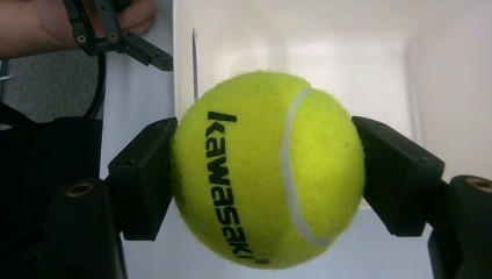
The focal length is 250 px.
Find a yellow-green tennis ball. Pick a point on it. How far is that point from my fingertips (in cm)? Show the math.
Where the fingertips would meet: at (265, 154), depth ≈ 11.2 cm
Yellow-green tennis ball: at (268, 155), depth ≈ 7.0 cm
Forward = object depth − fingertip depth = 7.0 − 11.2 = -4.2 cm
Right of the fingertips ≈ -0.2 cm
Down from the fingertips ≈ -0.2 cm
Distance = √(forward² + right² + down²) = √((-4.2)² + (-0.2)² + (-0.2)²) = 4.2 cm
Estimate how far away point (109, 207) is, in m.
0.063
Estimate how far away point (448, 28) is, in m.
0.261
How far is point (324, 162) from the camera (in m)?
0.072
